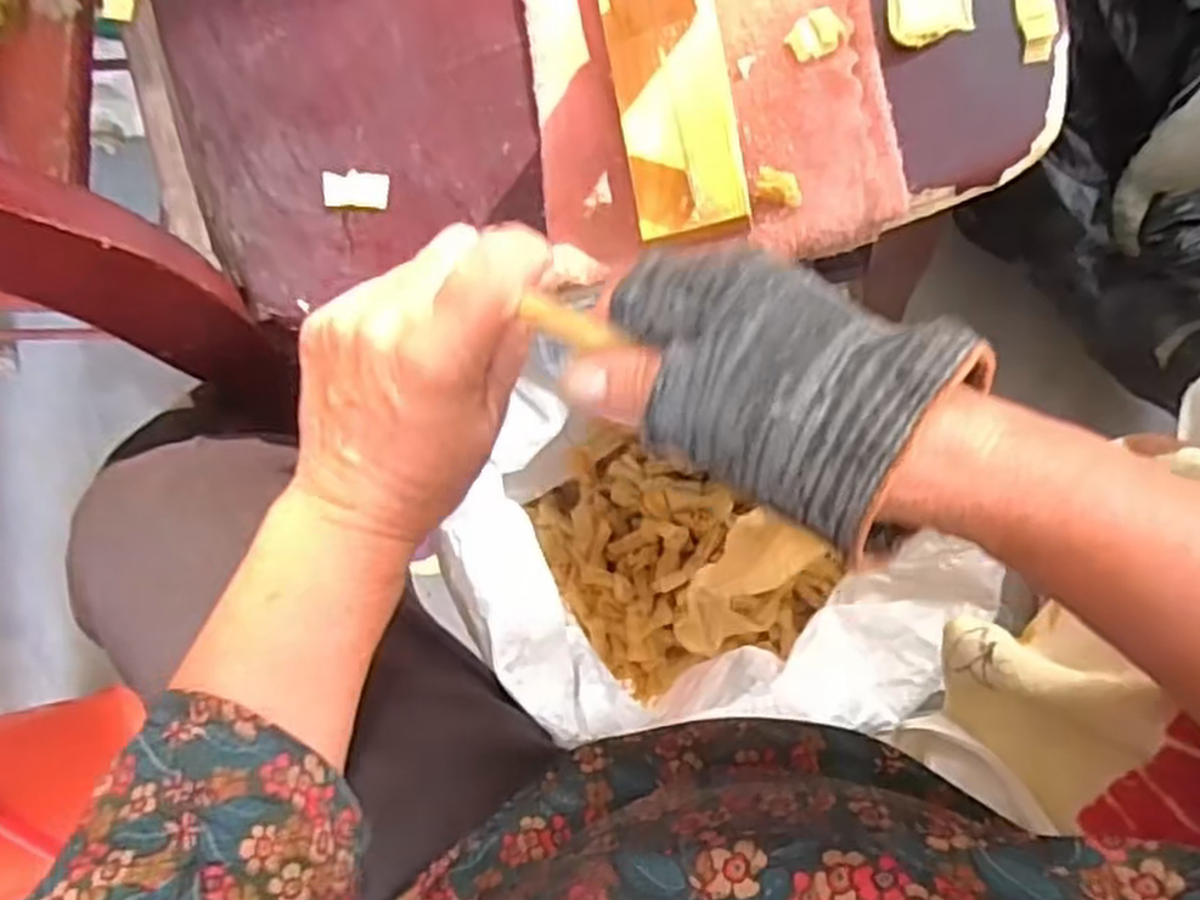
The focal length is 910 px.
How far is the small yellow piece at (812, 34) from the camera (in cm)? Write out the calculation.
Endpoints: (791, 54), (840, 17)
True size ≈ 2.5 cm
Size in the image = √((840 - 791)² + (54 - 17)²) = 61 px
Depth = focal length · true size / size in the image = 910 · 2.5 / 61 = 37.3 cm
